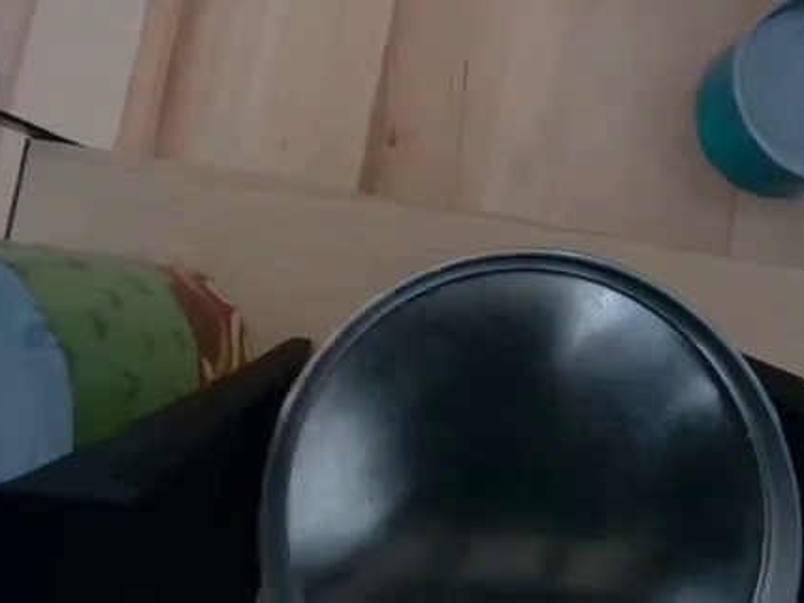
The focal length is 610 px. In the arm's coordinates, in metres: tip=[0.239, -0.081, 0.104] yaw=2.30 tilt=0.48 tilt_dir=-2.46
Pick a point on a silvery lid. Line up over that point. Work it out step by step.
Silvery lid: pixel (533, 424)
Going straight down, the gripper lands at: (516, 376)
Offset right in the picture ≈ -0.002 m
Offset up in the picture ≈ -0.005 m
Picture right, in the arm's axes = (cos(yaw), sin(yaw)) = (cos(2.30), sin(2.30)) = (-0.666, 0.746)
Picture up, in the arm's axes = (-sin(yaw), cos(yaw)) = (-0.746, -0.666)
Move = offset right · picture right + offset up · picture up = -0.002 · (-0.666, 0.746) + (-0.005) · (-0.746, -0.666) = (0.005, 0.002) m
New position = tip + move = (0.239, -0.081) + (0.005, 0.002) = (0.244, -0.079) m
Distance to move = √(0.005² + 0.002²) = 0.005 m
Already lined up (within 0.02 m)? 0.005 < 0.02, so yes
